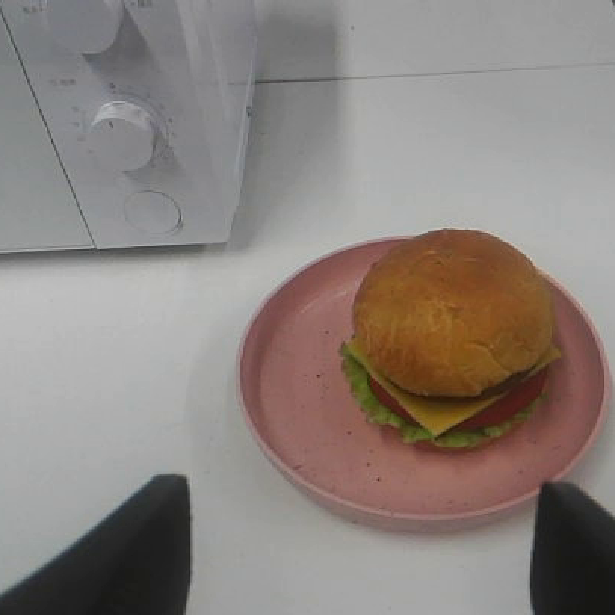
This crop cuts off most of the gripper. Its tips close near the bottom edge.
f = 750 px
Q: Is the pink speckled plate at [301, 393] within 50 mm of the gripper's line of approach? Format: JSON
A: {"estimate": false}
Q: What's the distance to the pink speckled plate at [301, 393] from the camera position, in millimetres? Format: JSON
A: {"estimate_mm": 434}
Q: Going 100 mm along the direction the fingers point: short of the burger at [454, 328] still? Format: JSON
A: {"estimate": true}
